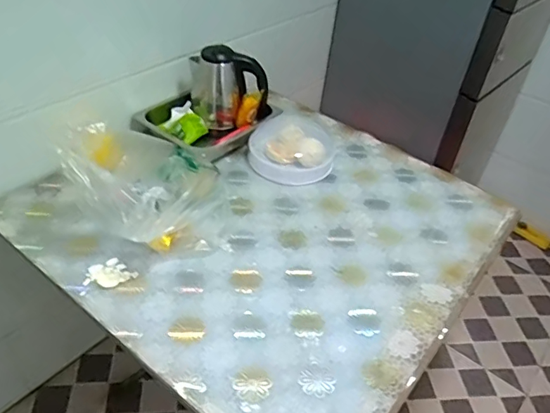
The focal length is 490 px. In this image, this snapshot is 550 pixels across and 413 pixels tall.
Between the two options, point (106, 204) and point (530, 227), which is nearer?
point (106, 204)

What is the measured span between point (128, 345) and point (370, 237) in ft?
1.852

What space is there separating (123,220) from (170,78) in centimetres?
62.7

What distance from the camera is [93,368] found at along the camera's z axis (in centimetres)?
159.6

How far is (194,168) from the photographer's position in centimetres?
106.7

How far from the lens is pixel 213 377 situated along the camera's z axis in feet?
2.682

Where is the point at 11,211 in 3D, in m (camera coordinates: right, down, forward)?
(-0.573, 0.012, 1.063)

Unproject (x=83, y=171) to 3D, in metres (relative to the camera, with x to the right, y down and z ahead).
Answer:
(-0.345, -0.062, 0.882)

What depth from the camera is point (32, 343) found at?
1.547 metres

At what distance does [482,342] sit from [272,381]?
1320 millimetres

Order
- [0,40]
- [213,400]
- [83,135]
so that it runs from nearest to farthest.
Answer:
1. [213,400]
2. [83,135]
3. [0,40]

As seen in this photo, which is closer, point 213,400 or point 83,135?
point 213,400

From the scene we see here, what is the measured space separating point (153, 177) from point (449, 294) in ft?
2.186

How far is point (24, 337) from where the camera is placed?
1.537 meters

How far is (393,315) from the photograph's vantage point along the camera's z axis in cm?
95.0

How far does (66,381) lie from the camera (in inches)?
61.42

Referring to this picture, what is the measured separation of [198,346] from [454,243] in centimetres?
61.9

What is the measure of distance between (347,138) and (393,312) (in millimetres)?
619

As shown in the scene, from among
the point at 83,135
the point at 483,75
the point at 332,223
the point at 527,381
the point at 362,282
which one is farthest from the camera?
the point at 527,381

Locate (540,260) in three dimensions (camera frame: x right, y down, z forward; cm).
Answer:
(123.5, 25.2, 227.4)

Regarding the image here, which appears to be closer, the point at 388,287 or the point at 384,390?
the point at 384,390

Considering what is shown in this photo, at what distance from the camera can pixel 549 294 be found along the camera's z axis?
2112mm

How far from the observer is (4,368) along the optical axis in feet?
4.924
